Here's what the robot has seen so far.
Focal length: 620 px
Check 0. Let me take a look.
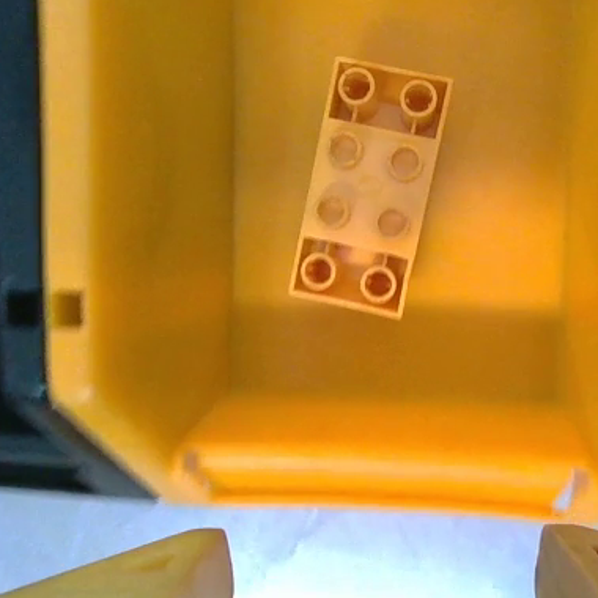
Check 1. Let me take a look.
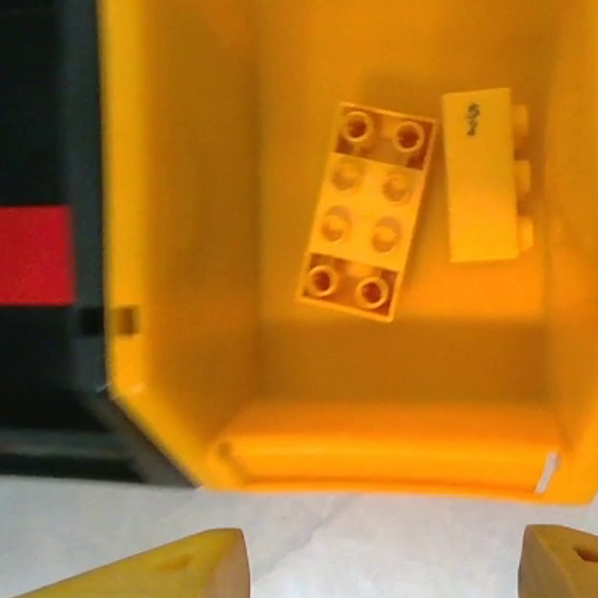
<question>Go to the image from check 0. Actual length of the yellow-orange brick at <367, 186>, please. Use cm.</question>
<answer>I'd put the yellow-orange brick at <367, 186> at 6 cm.</answer>
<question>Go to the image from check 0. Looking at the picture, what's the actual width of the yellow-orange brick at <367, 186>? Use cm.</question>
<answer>The yellow-orange brick at <367, 186>: about 3 cm.</answer>
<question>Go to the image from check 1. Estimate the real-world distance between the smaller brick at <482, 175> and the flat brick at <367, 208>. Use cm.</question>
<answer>That's roughly 4 cm.</answer>
